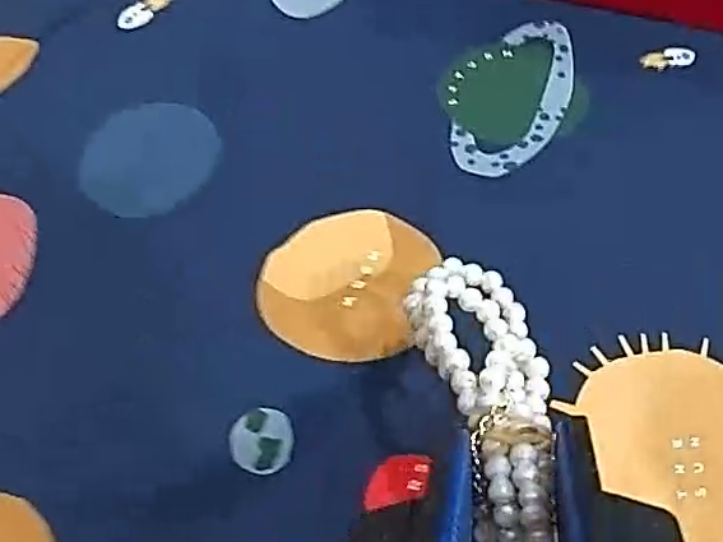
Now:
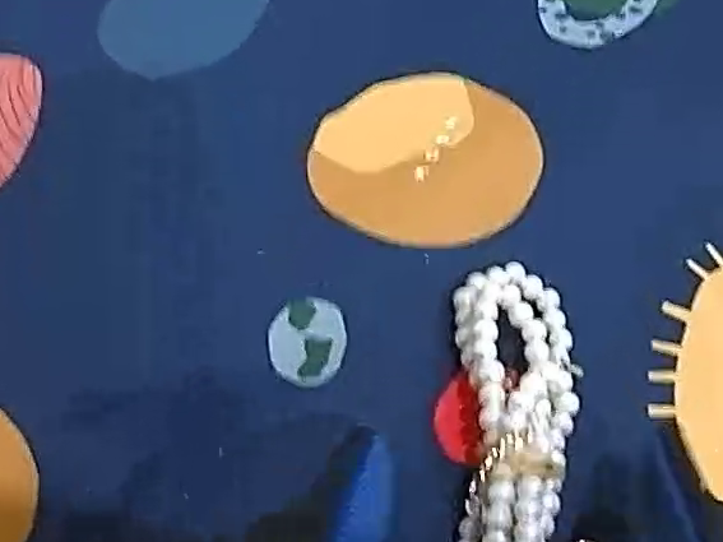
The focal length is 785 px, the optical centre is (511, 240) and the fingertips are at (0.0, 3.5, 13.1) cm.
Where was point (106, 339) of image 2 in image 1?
[102, 441]
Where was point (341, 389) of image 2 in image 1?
[290, 478]
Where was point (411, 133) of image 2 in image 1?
[341, 265]
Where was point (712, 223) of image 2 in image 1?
[598, 328]
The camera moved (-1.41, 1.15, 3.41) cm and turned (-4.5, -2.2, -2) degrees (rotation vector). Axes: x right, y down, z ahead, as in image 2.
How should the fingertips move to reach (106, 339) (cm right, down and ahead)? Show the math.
Match in image 1: (102, 441)
Lens distortion: too large to triangulate
Depth by eye: about 12.5 cm
Right of the camera: about -7.2 cm
Down from the camera: about 1.8 cm
Offset = (right, down, depth) - fingertips = (-7.2, 1.8, 12.5) - (0.0, 3.5, 13.1) = (-7.2, -1.7, -0.6) cm
Would closing now pinch that exact spot? no
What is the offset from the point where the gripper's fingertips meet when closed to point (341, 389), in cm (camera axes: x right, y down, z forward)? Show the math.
Match in image 1: (290, 478)
Lens distortion: too large to triangulate
Depth by eye: about 13.0 cm
Right of the camera = (x - centre x) * depth / focal length = (341 - 511) * 13.0 / 785 = -2.8 cm
Down from the camera = (y - centre y) * depth / focal length = (389 - 240) * 13.0 / 785 = 2.5 cm
Offset = (right, down, depth) - fingertips = (-2.8, 2.5, 13.0) - (0.0, 3.5, 13.1) = (-2.8, -1.0, -0.1) cm
Would closing now pinch that exact spot? maybe
